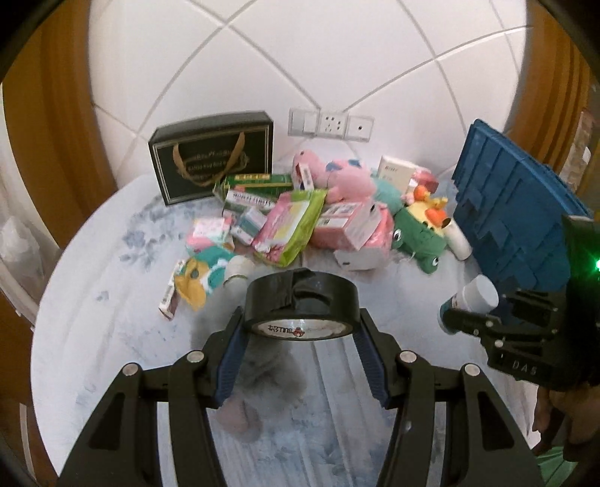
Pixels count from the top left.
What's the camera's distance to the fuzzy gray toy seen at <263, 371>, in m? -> Somewhere near 0.289 metres.
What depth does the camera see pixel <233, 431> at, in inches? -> Maybe 8.9 inches.
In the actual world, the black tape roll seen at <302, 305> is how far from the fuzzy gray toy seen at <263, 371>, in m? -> About 0.255 metres, straight-line.
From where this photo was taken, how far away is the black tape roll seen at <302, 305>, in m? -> Maybe 0.085 metres.
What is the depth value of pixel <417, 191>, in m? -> 0.463 metres or so.
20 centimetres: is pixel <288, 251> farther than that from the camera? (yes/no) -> yes
